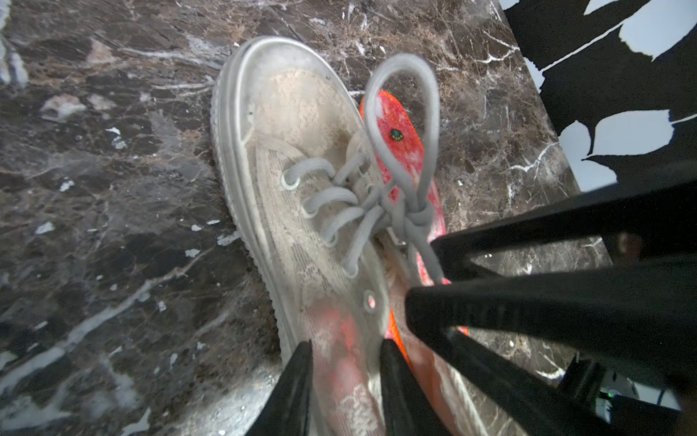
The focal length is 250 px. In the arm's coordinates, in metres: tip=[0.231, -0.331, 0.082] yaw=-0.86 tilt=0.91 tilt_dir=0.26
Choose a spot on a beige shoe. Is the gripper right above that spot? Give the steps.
Beige shoe: at (294, 158)
Going straight down, the gripper lands at: (329, 345)
Error right in the picture: about -0.016 m
Error up in the picture: about 0.087 m
Picture right, in the arm's axes = (cos(yaw), sin(yaw)) = (cos(-0.86), sin(-0.86)) = (0.652, -0.758)
Picture up, in the arm's axes = (-sin(yaw), cos(yaw)) = (0.758, 0.652)
Move = error right * picture right + error up * picture up = -0.016 * (0.652, -0.758) + 0.087 * (0.758, 0.652) = (0.056, 0.069) m
Goal = tip + move = (0.231, -0.331) + (0.056, 0.069) = (0.287, -0.262) m
Length of the move = sqrt(0.056^2 + 0.069^2) = 0.089 m
Lined up (within 0.02 m)? 0.089 >= 0.02, so no
